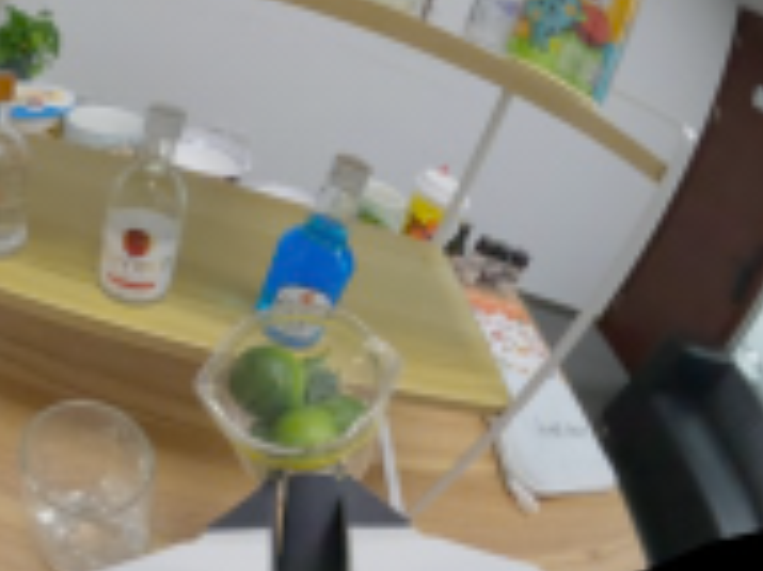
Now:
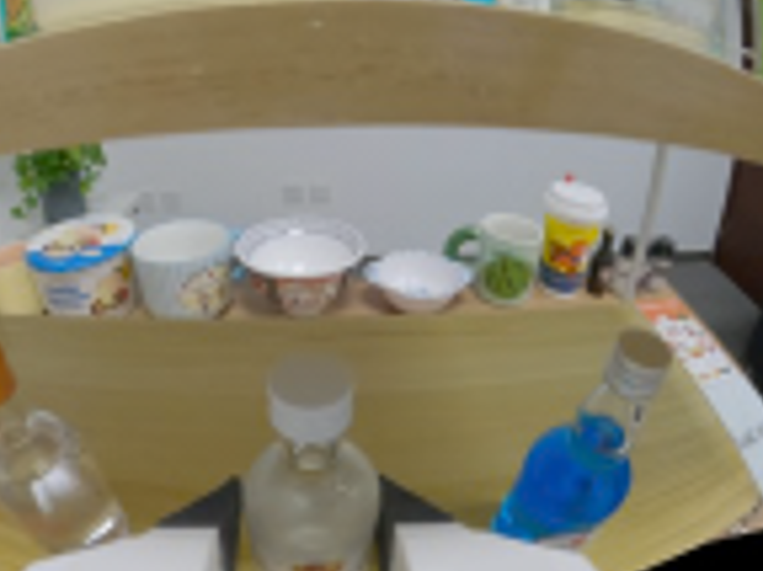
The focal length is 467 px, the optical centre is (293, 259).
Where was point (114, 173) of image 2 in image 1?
[61, 66]
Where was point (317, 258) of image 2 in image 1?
[211, 167]
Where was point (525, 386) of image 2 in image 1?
hidden
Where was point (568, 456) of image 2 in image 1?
[302, 230]
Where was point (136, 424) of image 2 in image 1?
[46, 193]
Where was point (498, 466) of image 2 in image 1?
hidden
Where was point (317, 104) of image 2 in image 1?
out of view
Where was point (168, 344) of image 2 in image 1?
[82, 160]
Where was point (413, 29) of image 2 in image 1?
out of view
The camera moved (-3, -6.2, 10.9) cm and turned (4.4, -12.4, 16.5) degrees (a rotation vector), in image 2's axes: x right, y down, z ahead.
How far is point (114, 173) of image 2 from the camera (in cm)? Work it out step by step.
Match in image 1: (61, 66)
Lens distortion: too large to triangulate
Depth by eye ≈ 198.0 cm
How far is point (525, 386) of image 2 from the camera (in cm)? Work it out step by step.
Match in image 1: hidden, so can't triangulate
Depth by eye ≈ 21.8 cm
